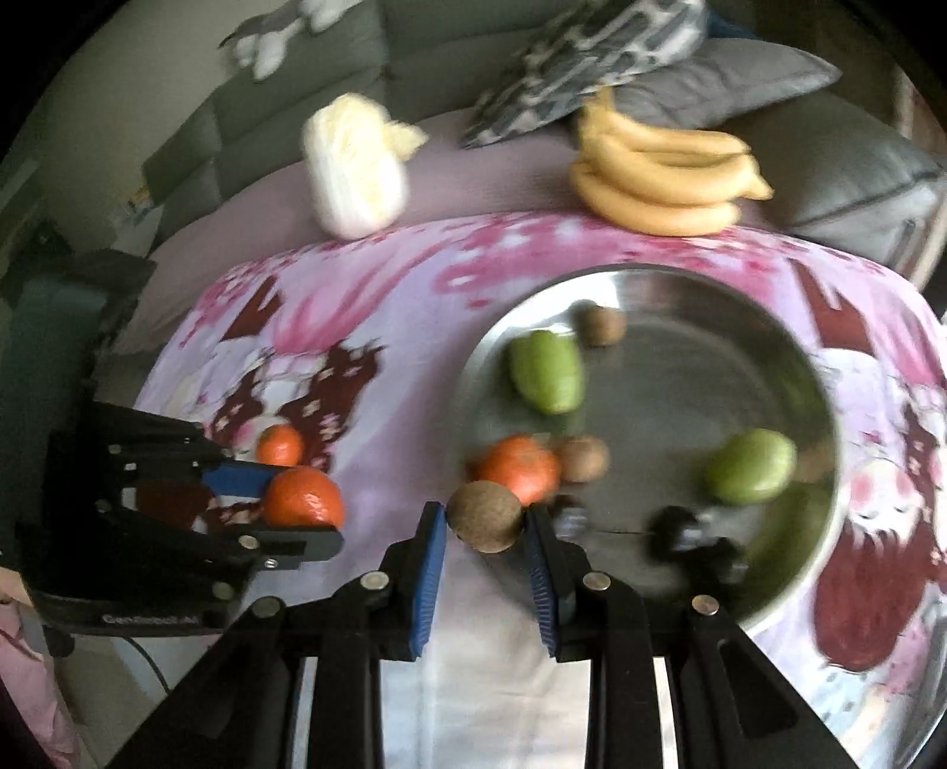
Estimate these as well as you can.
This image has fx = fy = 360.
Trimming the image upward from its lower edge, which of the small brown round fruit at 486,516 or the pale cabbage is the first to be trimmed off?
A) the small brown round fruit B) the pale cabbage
A
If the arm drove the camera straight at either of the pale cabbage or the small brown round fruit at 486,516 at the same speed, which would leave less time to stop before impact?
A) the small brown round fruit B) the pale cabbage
A
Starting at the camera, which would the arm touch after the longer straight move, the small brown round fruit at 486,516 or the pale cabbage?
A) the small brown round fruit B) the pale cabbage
B
